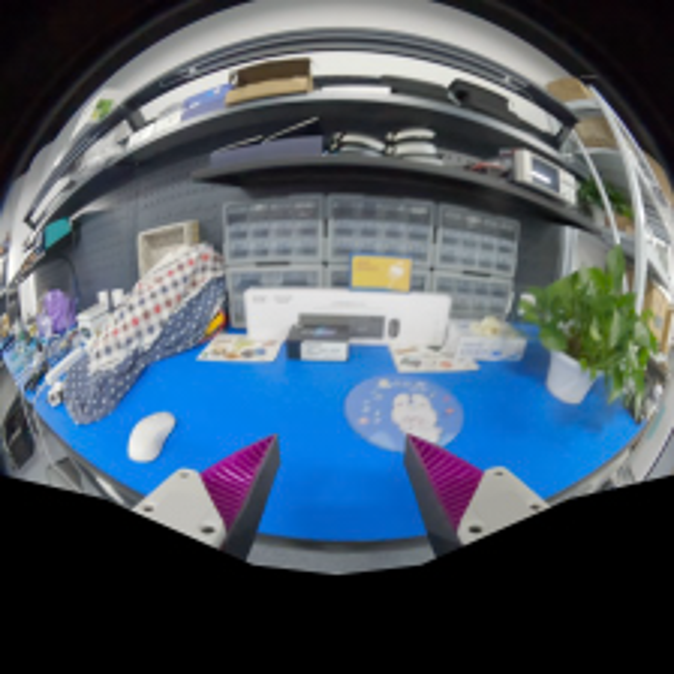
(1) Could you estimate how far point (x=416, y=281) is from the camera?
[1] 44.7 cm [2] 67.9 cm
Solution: 2
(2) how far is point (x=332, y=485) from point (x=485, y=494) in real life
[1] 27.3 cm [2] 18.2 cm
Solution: 1
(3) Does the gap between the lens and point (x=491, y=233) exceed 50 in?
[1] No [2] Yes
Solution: 1
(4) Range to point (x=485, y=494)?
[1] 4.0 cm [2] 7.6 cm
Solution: 2
